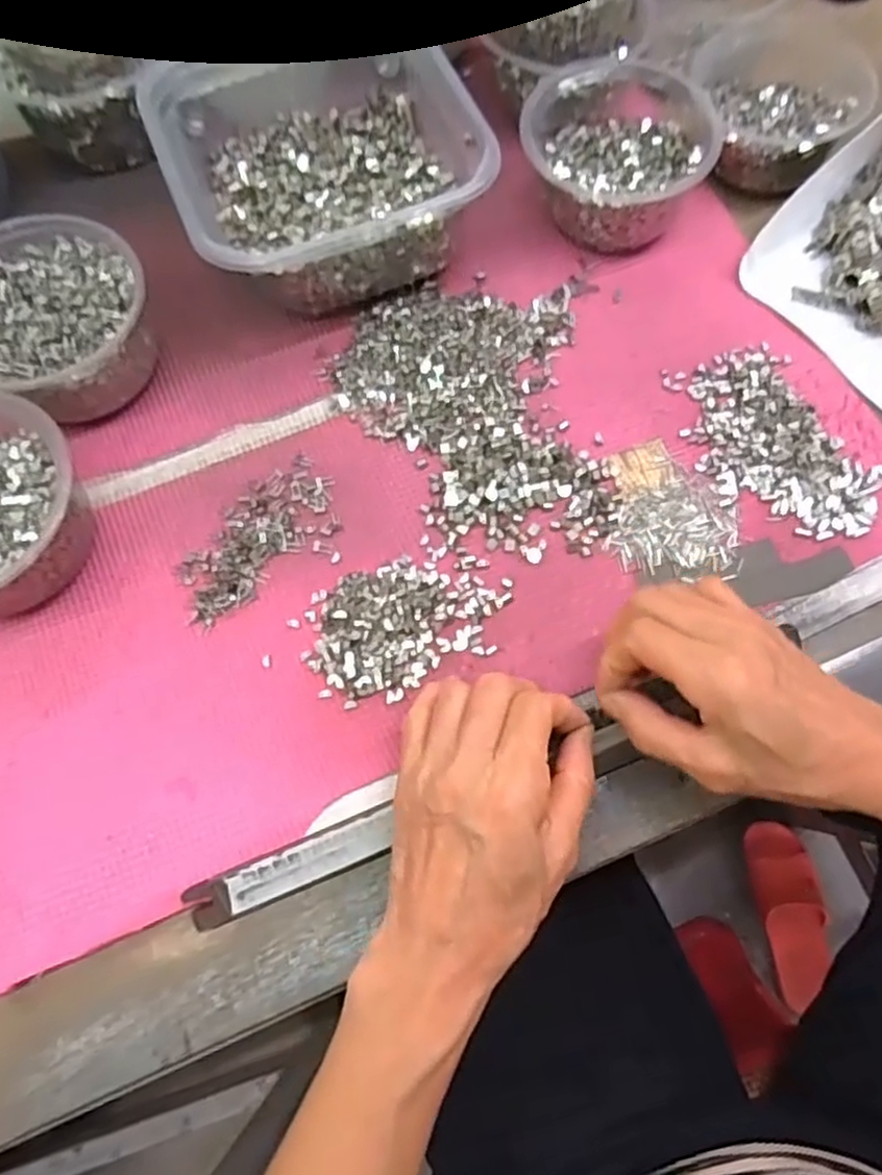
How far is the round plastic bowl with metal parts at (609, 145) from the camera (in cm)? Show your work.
Opposite edges: (520, 141), (723, 141)
Physical size ≈ 12.9 cm
Apparent size = 723 - 520 = 203 px
Focal length ≈ 730 px
Distance = focal length * physical size / apparent size = 730 * 12.9 / 203 = 46.4 cm
